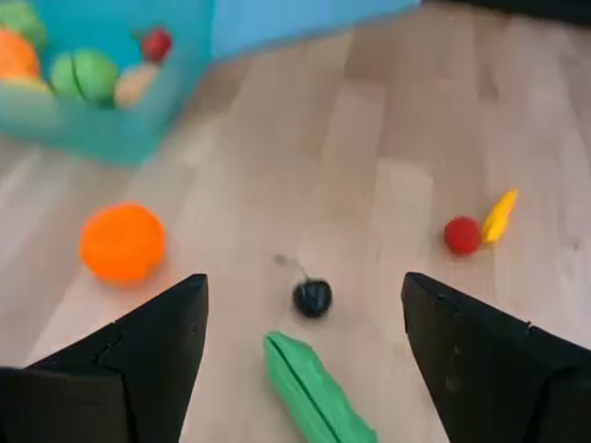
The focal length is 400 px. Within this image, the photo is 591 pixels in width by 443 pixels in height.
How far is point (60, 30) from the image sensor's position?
38.6 cm

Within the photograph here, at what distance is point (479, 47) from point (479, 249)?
28.4 centimetres

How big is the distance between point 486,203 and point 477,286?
3.19 inches

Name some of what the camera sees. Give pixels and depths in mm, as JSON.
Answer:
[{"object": "pea pod", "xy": [318, 389], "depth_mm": 206}]

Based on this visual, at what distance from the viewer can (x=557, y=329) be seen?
11.05 inches

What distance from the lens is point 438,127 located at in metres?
0.383

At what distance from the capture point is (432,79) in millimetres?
426

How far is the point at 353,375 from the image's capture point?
0.241 m

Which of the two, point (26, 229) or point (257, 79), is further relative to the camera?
point (257, 79)

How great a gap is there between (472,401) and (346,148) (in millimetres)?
293

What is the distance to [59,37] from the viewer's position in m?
0.380

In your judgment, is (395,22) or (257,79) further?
(395,22)

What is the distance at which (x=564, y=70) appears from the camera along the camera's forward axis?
46.9cm

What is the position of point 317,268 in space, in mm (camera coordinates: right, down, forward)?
(14, 33, 279)

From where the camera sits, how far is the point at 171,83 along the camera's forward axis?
307 mm

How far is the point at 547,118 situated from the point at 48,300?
1.527 feet

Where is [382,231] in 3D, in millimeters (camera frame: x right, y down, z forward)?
(64, 8, 305)

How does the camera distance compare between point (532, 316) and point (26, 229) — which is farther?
point (532, 316)
